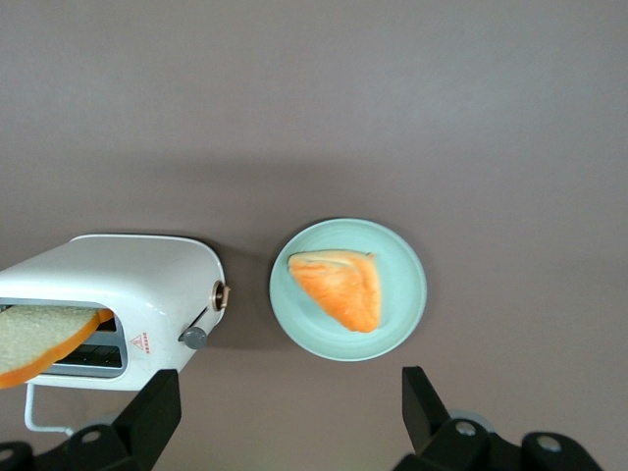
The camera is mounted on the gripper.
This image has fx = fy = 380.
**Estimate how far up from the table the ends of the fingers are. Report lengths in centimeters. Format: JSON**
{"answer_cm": 33.9}

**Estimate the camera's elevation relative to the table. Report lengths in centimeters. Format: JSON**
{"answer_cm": 47.2}

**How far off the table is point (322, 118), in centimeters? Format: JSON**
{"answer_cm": 0.0}

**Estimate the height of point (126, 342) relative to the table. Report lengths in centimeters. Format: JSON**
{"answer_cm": 16.1}

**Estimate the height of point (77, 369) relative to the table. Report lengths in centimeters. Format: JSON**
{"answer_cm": 15.6}

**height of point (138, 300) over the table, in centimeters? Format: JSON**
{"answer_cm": 15.9}

